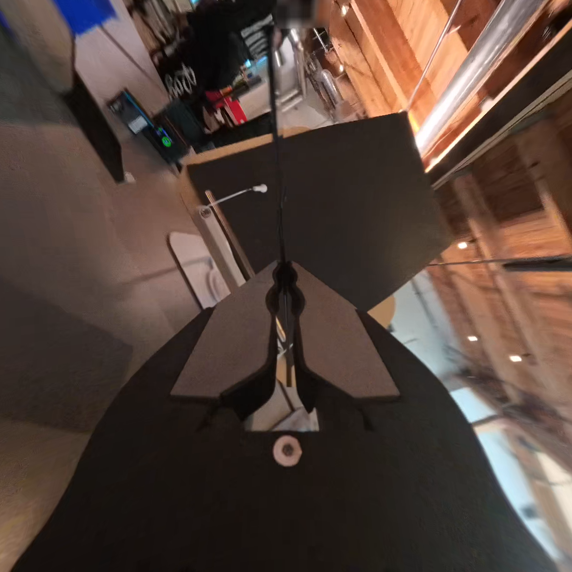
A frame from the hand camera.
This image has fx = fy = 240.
1. Determine whether the spot at pixel x=471, y=220 or the spot at pixel x=533, y=504 is closer to the camera.
the spot at pixel x=471, y=220
2. I'm checking: the spot at pixel x=563, y=534 further than 8 feet from the camera?
yes
3. Where along the depth axis is the spot at pixel x=524, y=56, counting from the camera?
7.3 feet
4. The spot at pixel x=533, y=430 — depth?
13.8 feet
5. Determine whether the spot at pixel x=556, y=51 or the spot at pixel x=519, y=492 is closer to the camera.
the spot at pixel x=556, y=51
